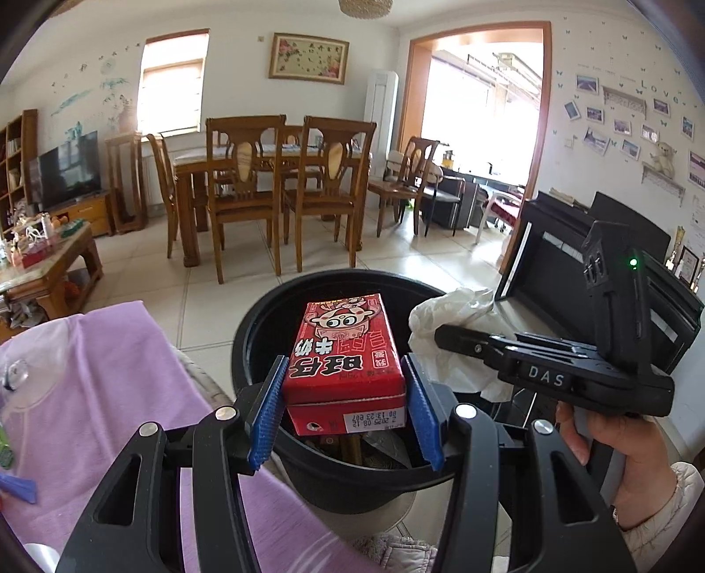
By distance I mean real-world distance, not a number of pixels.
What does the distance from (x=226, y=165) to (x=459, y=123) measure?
3.987m

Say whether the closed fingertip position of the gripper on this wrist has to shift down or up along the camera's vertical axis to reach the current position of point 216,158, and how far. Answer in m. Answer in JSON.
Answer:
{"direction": "up", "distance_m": 0.815}

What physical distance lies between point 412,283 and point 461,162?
423.7 cm

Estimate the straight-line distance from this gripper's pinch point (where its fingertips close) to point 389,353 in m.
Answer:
0.029

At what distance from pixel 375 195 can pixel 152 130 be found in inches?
121.19

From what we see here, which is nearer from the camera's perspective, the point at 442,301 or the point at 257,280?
the point at 442,301

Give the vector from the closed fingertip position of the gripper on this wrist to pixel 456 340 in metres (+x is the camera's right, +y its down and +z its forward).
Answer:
(0.079, -0.002, 0.055)

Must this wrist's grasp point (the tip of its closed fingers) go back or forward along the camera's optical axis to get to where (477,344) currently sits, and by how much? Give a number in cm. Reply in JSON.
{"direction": "forward", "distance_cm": 3.9}

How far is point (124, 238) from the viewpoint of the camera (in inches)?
84.61

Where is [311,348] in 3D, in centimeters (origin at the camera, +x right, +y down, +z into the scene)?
(-1.6, 2.4, 12.0)

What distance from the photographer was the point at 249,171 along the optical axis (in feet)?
4.569

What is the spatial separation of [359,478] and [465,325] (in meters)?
0.130

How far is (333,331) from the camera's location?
0.133 meters

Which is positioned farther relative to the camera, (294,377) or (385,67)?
(385,67)

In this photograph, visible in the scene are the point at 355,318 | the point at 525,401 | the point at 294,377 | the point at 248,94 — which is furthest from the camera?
the point at 248,94

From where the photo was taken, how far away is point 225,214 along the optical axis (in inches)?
58.48

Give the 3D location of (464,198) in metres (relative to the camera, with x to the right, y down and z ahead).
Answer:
(1.495, -1.233, 3.099)

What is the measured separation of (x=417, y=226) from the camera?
2895mm

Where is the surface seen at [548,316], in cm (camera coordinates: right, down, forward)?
(159.2, 17.1, 172.6)

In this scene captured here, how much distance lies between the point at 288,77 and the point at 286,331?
144.10 inches

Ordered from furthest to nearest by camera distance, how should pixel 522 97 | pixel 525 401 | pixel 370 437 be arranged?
1. pixel 522 97
2. pixel 525 401
3. pixel 370 437

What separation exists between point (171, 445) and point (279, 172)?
5.358 feet

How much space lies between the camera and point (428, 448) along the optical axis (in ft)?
0.230

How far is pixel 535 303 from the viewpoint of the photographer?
1869 mm

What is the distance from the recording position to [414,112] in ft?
10.381

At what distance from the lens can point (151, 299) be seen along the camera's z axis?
1.443 meters
